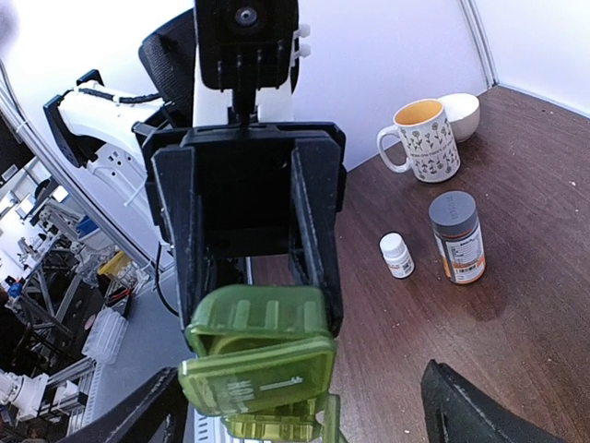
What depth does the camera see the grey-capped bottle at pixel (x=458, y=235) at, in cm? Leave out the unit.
28.9
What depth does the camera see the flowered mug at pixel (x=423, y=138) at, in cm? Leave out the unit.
43.8
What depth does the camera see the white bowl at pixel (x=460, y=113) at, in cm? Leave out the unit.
52.6
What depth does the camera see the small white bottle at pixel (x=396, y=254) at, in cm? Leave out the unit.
37.5
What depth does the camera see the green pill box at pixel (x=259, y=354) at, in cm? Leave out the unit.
7.3
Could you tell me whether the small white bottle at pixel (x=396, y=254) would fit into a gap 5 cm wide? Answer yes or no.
yes
